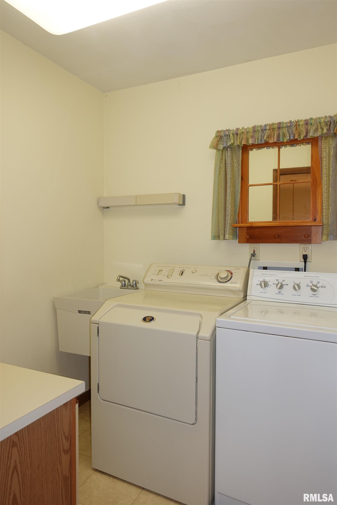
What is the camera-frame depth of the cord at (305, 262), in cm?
210.1
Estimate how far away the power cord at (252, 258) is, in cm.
224.8
